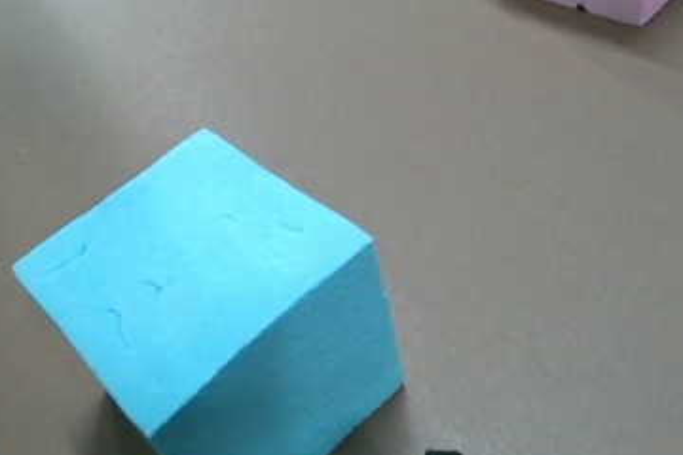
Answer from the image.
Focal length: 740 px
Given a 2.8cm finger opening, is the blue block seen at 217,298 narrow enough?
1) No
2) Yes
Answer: 1
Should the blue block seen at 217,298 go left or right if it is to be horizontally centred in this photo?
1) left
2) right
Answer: 2
